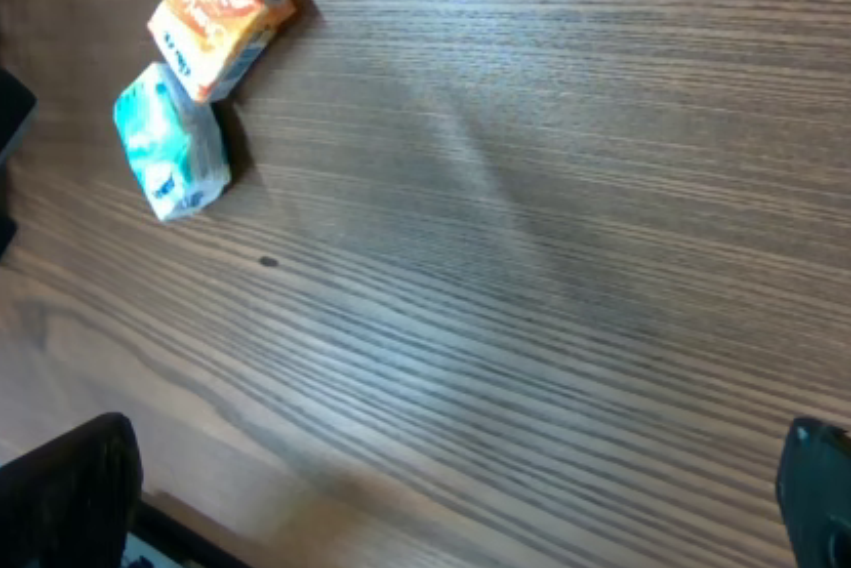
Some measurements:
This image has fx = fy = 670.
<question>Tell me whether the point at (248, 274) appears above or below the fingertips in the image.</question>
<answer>above</answer>
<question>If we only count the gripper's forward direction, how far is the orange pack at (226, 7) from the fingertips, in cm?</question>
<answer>24.6 cm</answer>
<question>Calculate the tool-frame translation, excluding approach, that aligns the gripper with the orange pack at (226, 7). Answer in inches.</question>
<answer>4.3 in left, 1.0 in up</answer>
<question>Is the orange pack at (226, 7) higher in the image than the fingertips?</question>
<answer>yes</answer>
